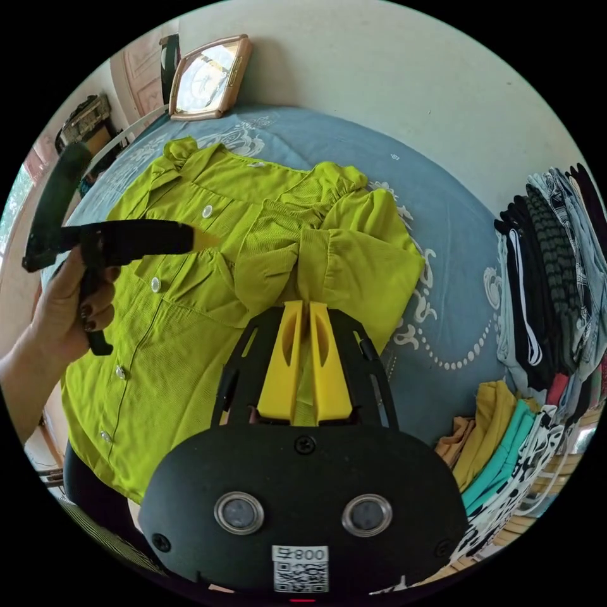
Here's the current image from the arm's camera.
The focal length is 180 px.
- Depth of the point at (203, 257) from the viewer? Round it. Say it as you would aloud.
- Twenty-two centimetres.
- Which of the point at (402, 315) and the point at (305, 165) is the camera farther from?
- The point at (305, 165).
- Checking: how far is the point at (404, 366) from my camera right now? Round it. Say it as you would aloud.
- Twenty-one centimetres.
